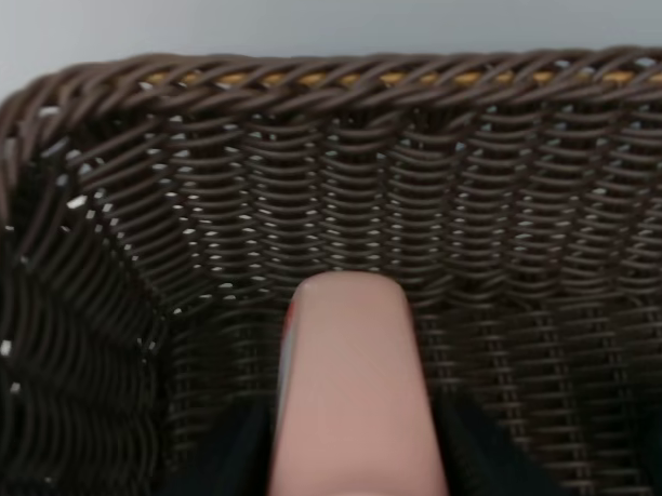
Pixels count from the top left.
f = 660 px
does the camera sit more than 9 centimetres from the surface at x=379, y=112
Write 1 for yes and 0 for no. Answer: 1
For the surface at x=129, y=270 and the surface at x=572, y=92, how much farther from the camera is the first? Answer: 3.8 centimetres
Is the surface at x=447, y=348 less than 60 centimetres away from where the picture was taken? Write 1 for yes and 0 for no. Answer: 1
